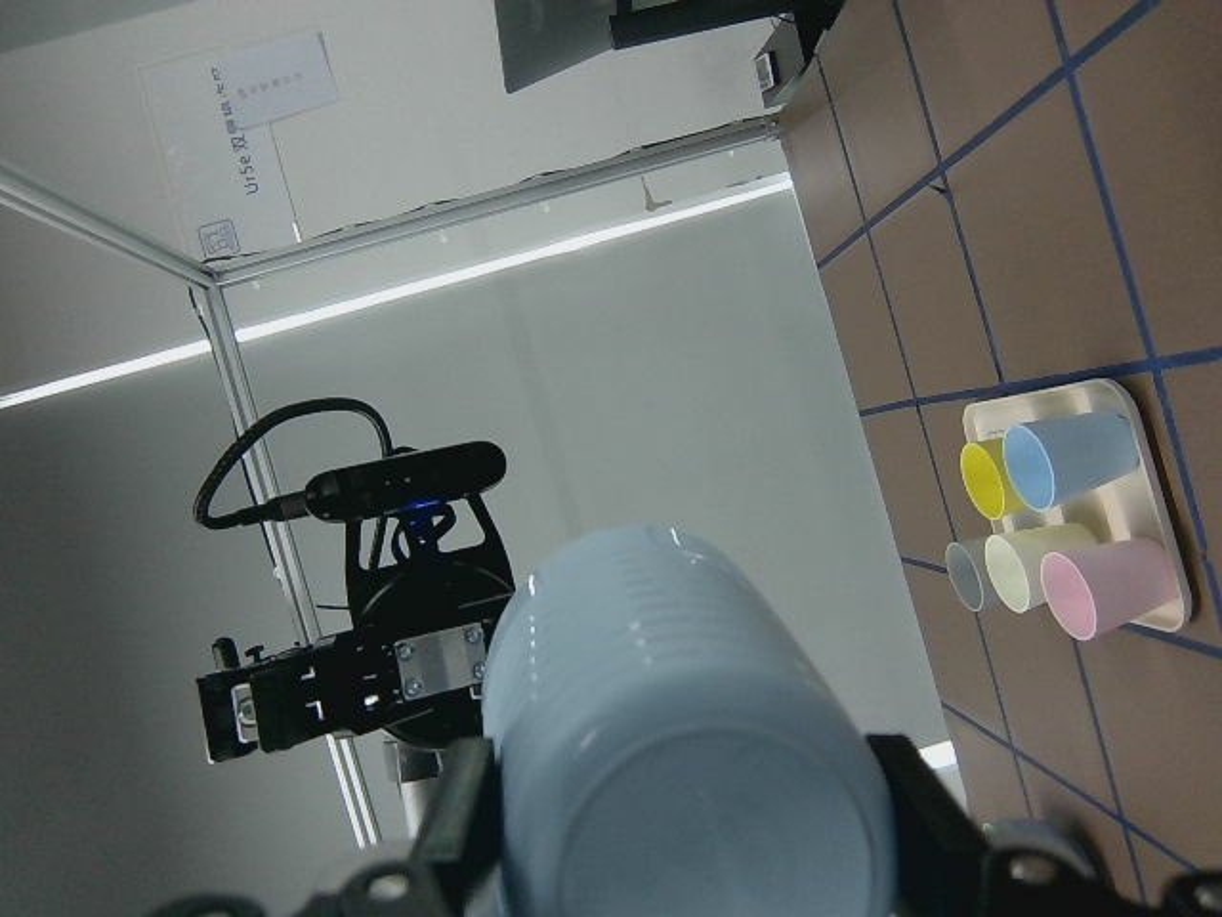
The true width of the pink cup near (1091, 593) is 0.066 m.
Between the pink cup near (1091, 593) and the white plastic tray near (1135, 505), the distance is 0.104 m.
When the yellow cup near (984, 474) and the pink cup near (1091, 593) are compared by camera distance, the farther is the yellow cup.
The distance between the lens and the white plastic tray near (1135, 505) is 0.754 m.
